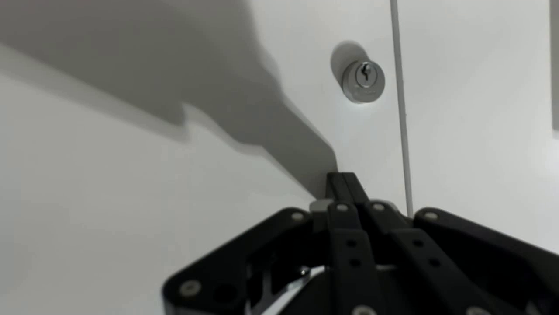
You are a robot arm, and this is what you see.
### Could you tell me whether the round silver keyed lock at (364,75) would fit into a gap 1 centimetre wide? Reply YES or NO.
NO

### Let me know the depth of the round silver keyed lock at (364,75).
0.175 metres or so.

